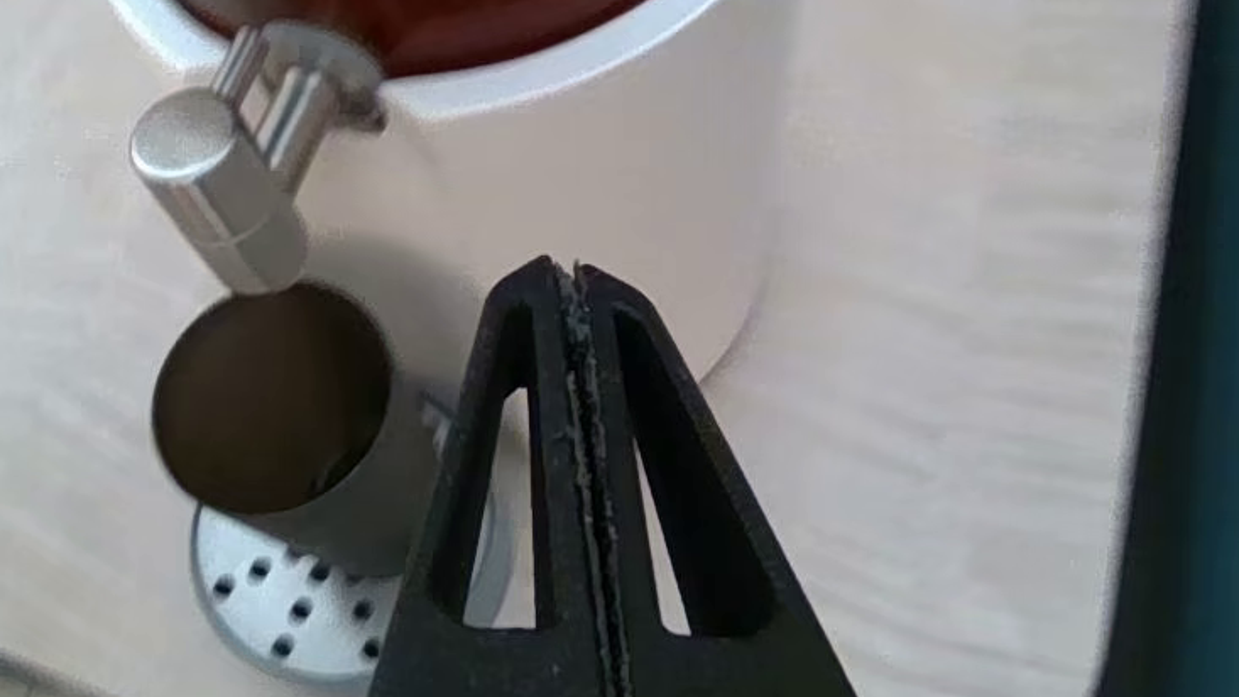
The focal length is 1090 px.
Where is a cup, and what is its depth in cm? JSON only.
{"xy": [298, 447], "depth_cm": 31.0}
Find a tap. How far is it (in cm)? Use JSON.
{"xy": [223, 168], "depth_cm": 22.1}
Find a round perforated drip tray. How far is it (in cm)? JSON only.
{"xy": [298, 611], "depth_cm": 40.3}
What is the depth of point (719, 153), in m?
0.322
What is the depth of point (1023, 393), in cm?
42.0
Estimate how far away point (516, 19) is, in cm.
25.5
